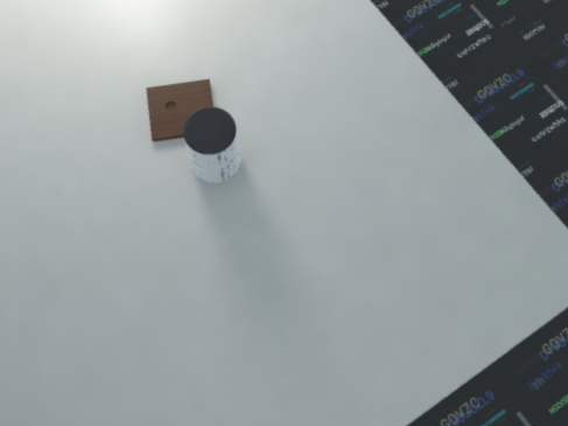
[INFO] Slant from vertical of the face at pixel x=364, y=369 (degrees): 90
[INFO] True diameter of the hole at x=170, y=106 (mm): 17
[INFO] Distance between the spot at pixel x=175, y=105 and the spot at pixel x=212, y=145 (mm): 173
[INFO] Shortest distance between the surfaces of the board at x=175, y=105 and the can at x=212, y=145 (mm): 11
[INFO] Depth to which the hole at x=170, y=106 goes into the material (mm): 4
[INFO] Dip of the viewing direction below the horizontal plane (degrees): 70
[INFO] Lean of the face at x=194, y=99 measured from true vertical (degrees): 90
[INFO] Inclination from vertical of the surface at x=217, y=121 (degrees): 90
